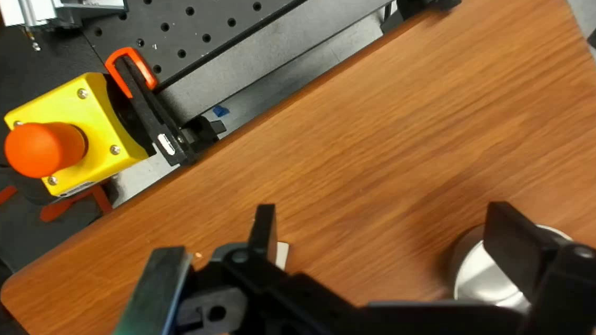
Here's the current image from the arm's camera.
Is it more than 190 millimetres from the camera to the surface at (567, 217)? yes
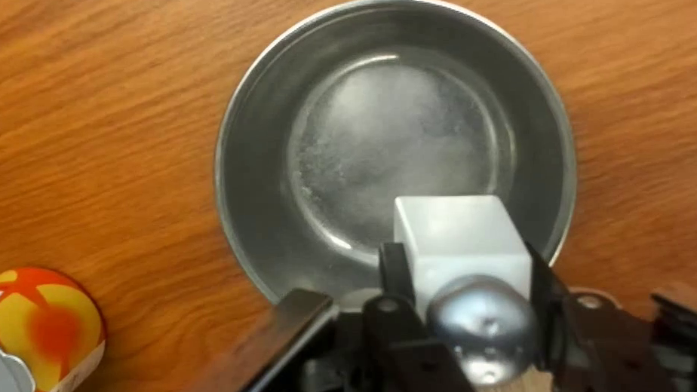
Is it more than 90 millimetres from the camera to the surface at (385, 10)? yes
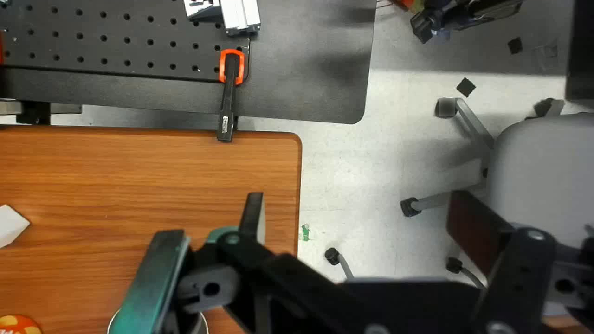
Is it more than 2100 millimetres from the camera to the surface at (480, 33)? no
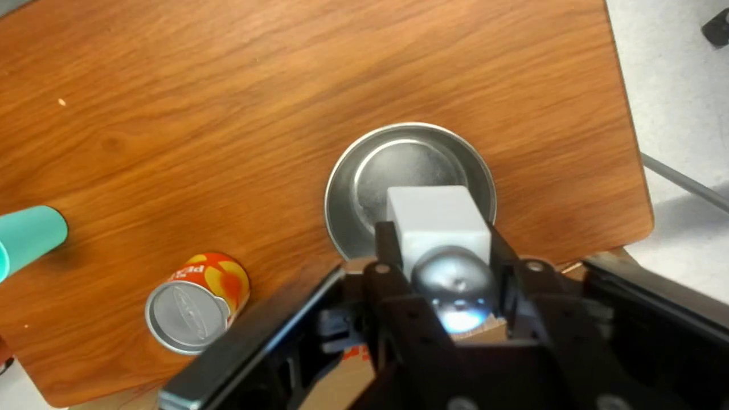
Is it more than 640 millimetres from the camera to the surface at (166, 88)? no
